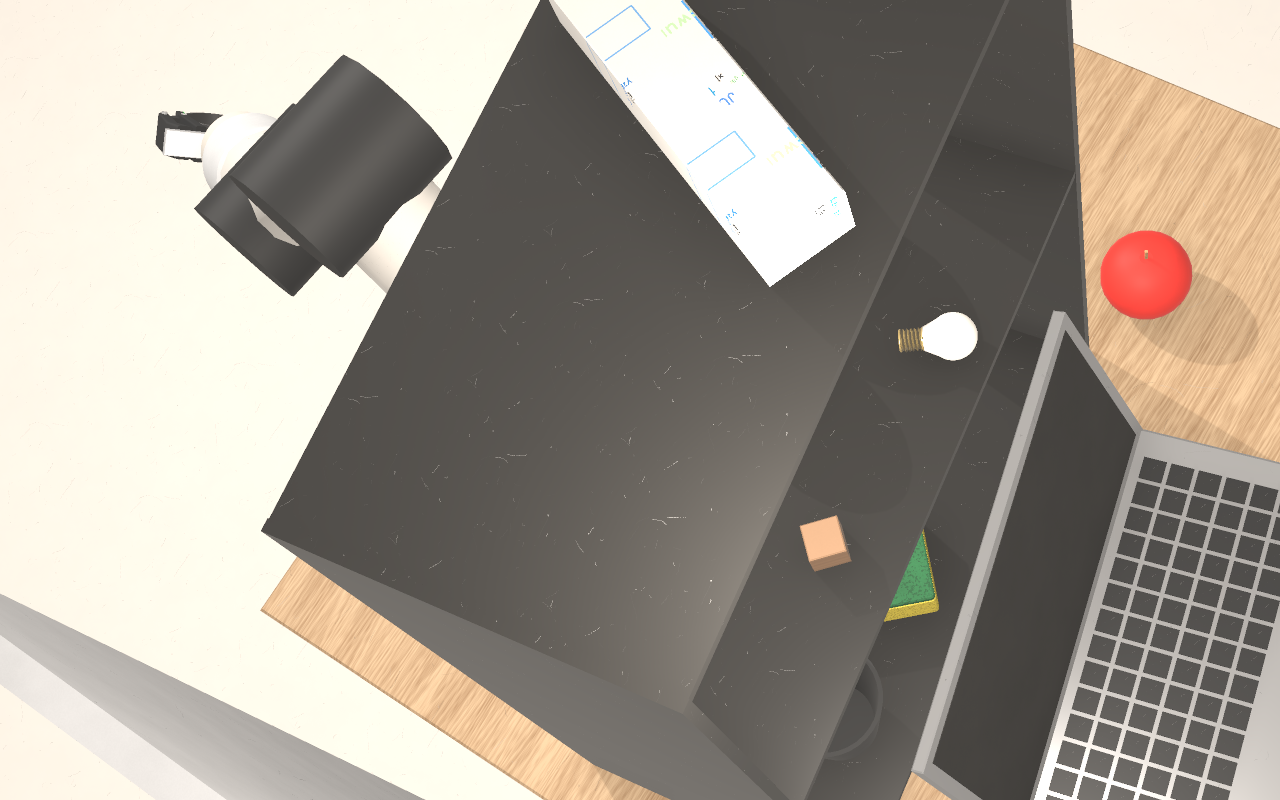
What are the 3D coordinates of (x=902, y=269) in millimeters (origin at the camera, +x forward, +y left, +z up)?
(1116, -155, 77)

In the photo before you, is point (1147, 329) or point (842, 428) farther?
point (1147, 329)

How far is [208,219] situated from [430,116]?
4.636ft

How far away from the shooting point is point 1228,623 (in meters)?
1.269

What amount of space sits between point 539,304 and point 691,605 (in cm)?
15.8

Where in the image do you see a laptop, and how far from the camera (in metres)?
(1113, 612), 1.289 metres

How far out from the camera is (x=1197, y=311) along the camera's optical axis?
53.75 inches

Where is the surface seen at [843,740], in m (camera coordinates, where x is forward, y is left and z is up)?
(1.304, -0.141, -0.236)

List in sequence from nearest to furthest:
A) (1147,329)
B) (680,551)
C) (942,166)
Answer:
(680,551) < (942,166) < (1147,329)

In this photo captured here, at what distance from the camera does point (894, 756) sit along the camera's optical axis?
1.296 meters

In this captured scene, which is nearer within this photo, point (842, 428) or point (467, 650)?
point (467, 650)

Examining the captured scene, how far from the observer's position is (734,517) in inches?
30.86

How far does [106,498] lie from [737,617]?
1698 mm

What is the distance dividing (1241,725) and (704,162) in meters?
0.652

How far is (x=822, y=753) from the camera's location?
1024 mm

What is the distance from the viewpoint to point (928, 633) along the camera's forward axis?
4.334 ft

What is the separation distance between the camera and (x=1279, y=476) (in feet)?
4.254

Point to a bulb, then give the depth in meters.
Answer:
[942, 337], 1.067 meters

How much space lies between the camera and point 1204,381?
1.346 m
